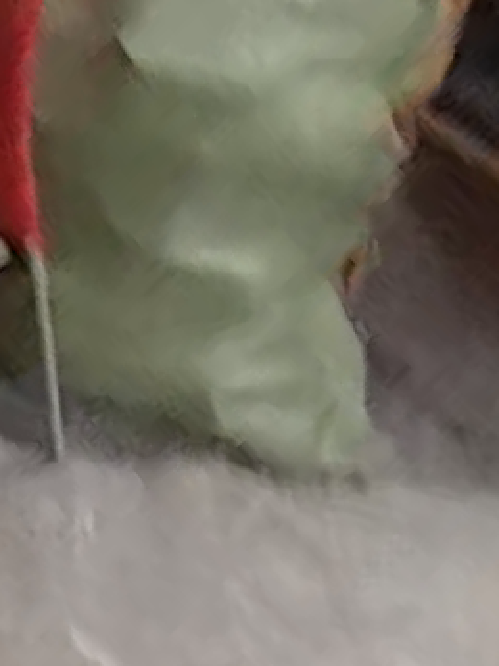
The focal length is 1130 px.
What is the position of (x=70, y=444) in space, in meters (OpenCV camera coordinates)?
(-0.248, 0.154, 1.540)

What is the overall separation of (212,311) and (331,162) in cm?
22.9

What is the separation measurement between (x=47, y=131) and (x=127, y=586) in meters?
0.603

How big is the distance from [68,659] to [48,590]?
0.103m

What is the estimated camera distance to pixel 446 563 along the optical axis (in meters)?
1.577

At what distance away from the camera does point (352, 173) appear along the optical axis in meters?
1.442

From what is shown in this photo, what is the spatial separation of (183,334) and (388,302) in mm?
478

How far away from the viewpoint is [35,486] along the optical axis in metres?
1.530

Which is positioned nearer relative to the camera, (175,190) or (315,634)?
(175,190)

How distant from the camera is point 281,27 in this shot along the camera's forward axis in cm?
124.7

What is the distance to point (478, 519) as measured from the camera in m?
1.593

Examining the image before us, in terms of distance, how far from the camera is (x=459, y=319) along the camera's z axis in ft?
5.725

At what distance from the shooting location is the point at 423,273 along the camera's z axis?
5.777ft

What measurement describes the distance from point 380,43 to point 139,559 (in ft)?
2.362

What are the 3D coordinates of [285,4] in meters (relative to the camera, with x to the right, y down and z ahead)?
(0.036, -0.352, 1.237)

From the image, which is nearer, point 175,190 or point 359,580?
point 175,190

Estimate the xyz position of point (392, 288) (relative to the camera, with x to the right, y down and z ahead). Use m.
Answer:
(0.218, -0.067, 1.779)

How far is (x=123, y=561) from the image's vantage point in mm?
1487

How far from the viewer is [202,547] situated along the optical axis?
151.3cm

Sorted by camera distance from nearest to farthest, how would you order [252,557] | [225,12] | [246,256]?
[225,12], [246,256], [252,557]

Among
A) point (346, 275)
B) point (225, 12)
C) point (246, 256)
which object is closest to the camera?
point (225, 12)

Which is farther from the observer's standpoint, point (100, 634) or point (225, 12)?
point (100, 634)

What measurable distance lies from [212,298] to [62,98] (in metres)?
0.300
